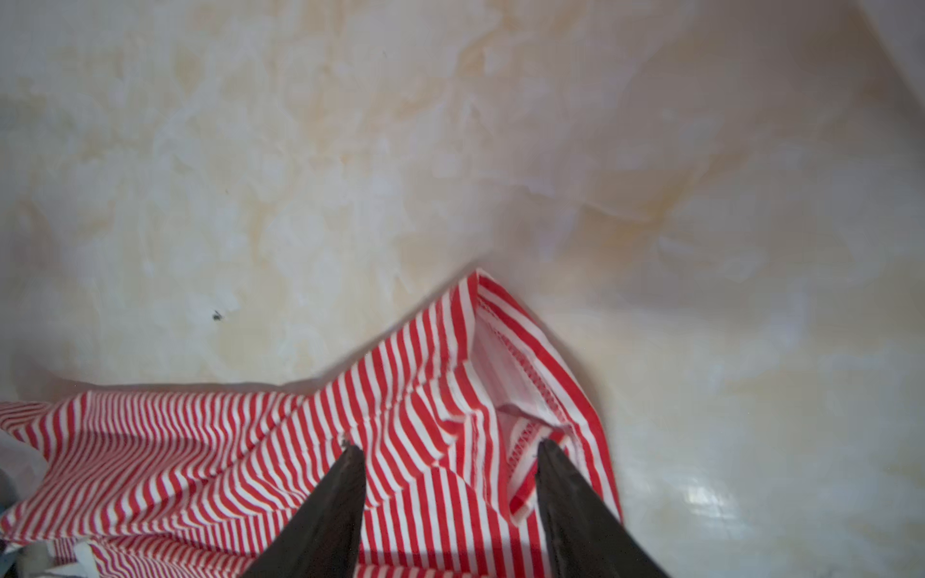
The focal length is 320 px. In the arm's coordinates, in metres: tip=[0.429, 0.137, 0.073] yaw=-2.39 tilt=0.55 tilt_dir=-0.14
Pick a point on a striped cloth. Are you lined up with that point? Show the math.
Striped cloth: at (178, 480)
Going straight down, the gripper lands at: (500, 391)
Error right in the image: about -0.234 m
Error up in the image: about -0.092 m
Image right, in the arm's axes = (cos(yaw), sin(yaw)) = (cos(-2.39), sin(-2.39)) = (-0.731, -0.683)
Image up, in the arm's axes = (-sin(yaw), cos(yaw)) = (0.683, -0.731)
Move = error right * image right + error up * image up = -0.234 * (-0.731, -0.683) + (-0.092) * (0.683, -0.731) = (0.108, 0.227) m
New position = tip + move = (0.429, 0.137) + (0.108, 0.227) = (0.537, 0.364) m
Length of the move = sqrt(0.108^2 + 0.227^2) = 0.251 m
Lined up (within 0.02 m)? 0.251 >= 0.02, so no
